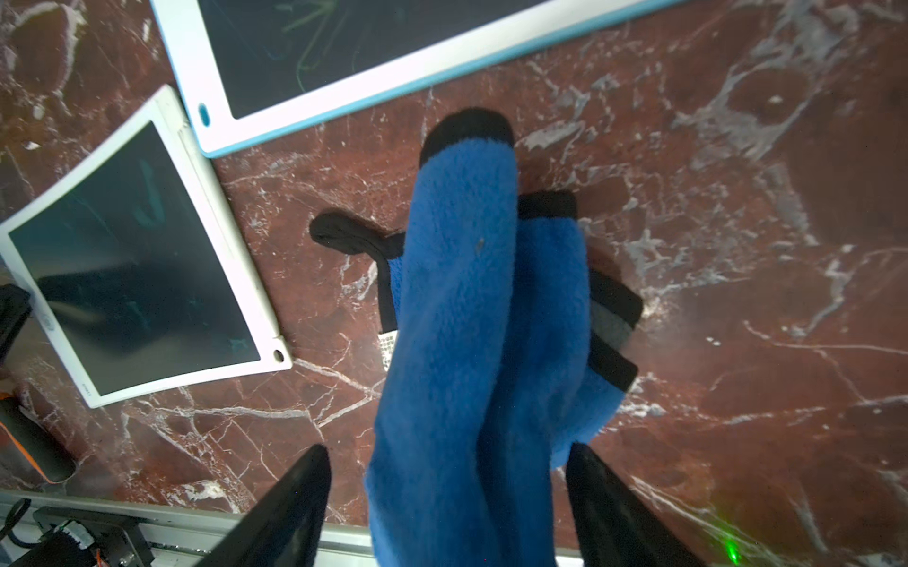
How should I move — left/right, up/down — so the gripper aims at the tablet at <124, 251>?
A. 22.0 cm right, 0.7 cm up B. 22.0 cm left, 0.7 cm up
B

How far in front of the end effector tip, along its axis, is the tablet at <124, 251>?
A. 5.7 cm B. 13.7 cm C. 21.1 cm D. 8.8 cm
B

